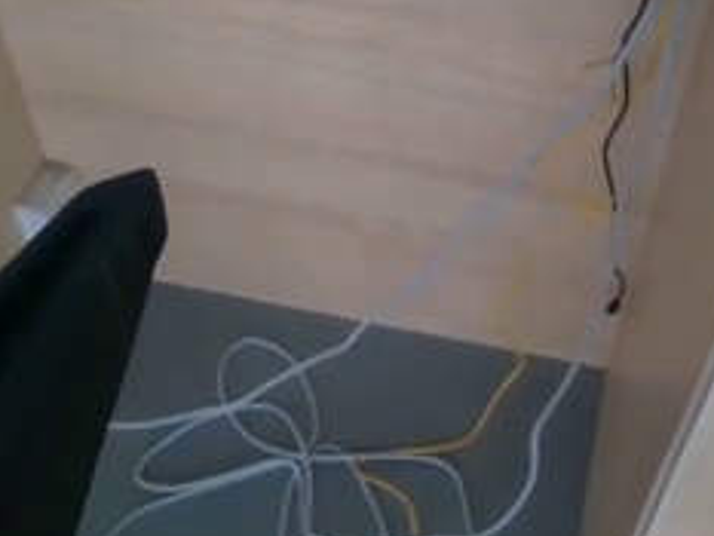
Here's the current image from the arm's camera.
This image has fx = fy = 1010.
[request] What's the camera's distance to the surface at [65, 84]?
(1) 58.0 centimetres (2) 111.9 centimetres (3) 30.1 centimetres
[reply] 2
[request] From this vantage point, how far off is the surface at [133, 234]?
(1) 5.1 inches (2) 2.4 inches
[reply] 1
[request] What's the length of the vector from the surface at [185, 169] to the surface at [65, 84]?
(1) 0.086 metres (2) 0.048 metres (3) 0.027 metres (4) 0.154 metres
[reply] 4
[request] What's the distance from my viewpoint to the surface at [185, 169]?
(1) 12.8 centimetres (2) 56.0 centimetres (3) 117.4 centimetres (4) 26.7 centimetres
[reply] 3
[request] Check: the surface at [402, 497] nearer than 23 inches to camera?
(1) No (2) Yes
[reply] 1
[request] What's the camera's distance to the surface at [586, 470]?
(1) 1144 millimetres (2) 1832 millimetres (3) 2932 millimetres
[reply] 1
